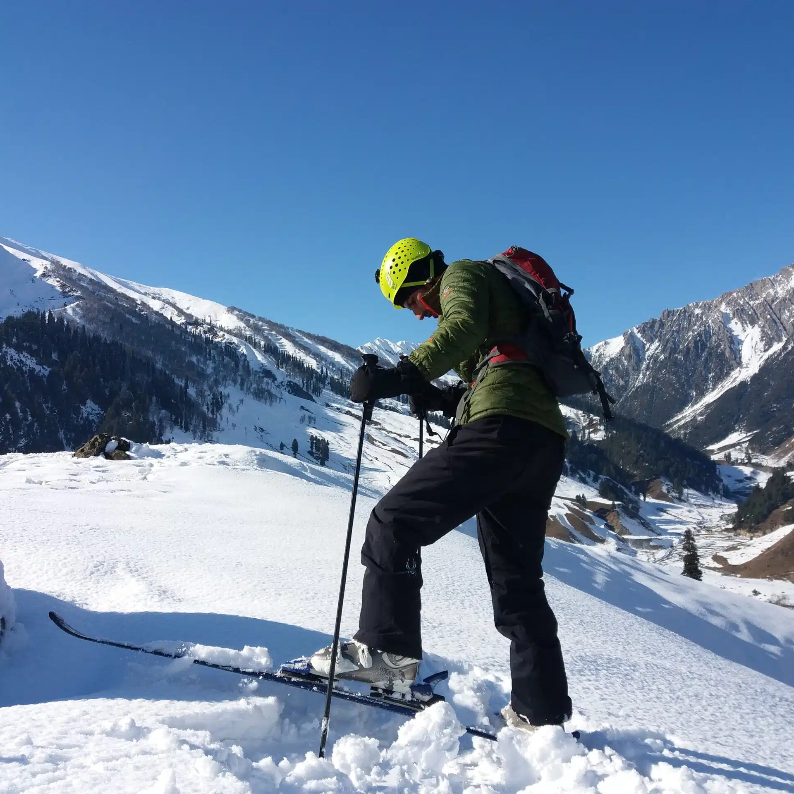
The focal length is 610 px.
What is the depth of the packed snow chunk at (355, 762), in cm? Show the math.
Edges: (356, 734), (356, 789)
Physical size: about 22.7 cm
Size in pixels = 789 - 734 = 55 px
Distance = focal length * physical size / size in pixels = 610 * 22.7 / 55 = 251.8 cm
